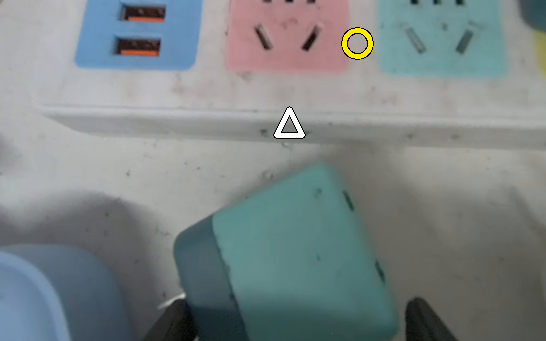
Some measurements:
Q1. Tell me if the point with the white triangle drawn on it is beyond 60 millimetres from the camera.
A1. yes

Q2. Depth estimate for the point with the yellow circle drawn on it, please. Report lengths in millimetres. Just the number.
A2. 94

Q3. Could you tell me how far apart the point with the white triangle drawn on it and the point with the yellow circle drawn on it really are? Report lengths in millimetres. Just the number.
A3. 27

